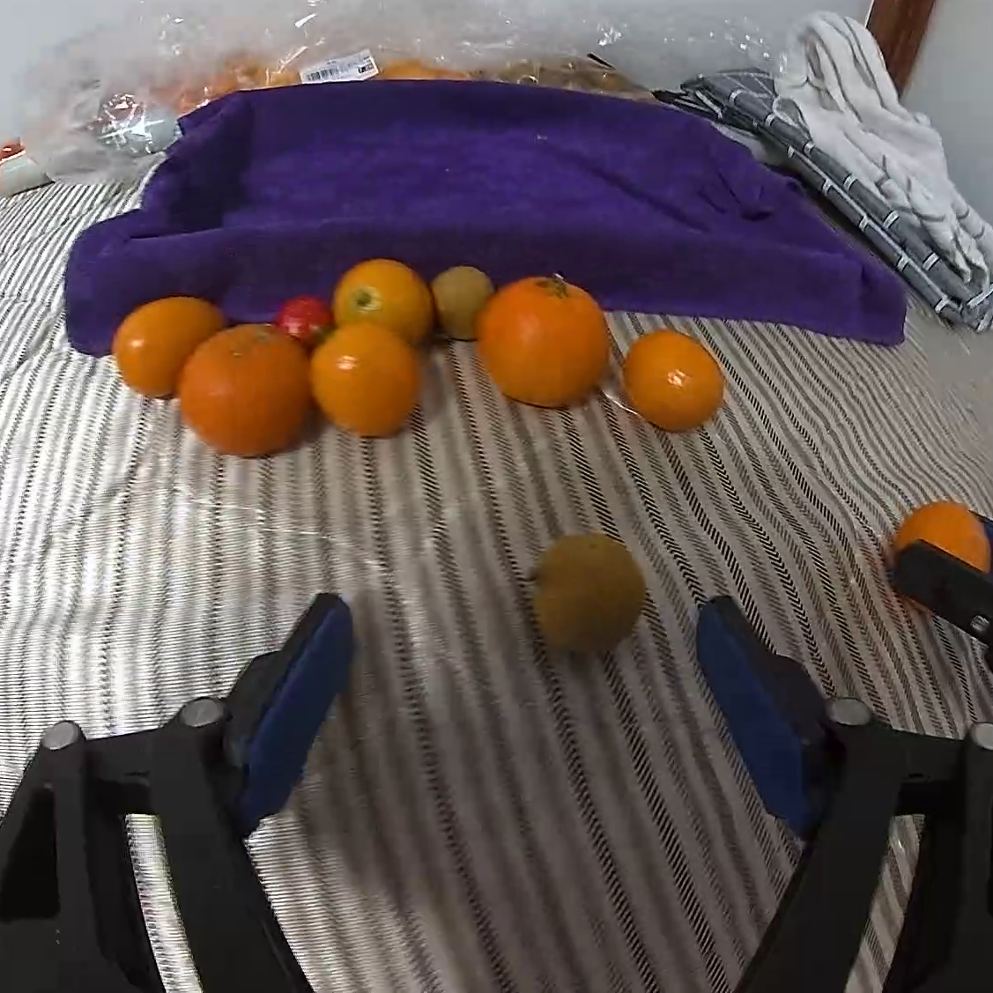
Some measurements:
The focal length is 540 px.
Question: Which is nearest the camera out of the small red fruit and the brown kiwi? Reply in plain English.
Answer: The brown kiwi is in front.

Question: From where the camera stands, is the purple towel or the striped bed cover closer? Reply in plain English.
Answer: Pretty sure it's the striped bed cover.

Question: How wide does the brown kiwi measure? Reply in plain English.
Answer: Something like 2.8 cm.

